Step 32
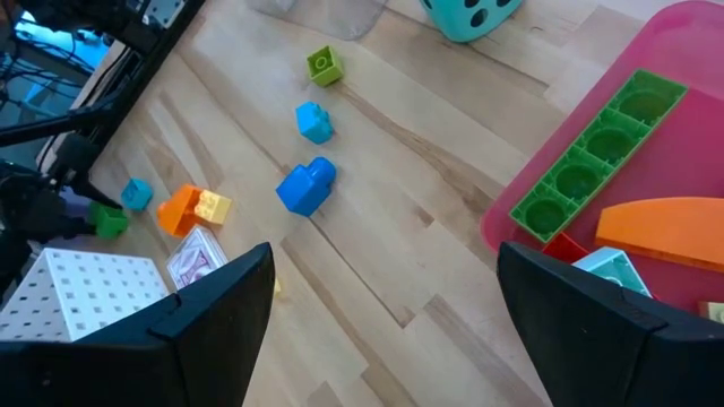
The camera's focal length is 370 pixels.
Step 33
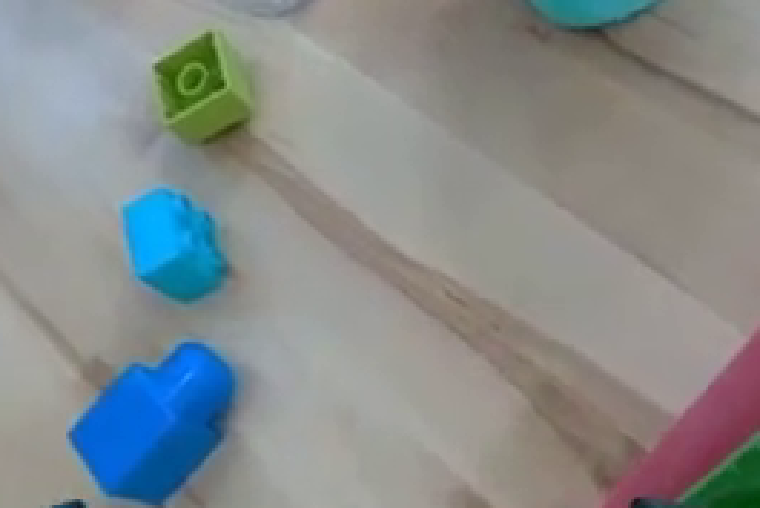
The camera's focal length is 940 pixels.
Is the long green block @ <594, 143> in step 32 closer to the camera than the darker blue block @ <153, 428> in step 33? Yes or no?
yes

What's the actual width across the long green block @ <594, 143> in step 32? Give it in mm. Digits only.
32

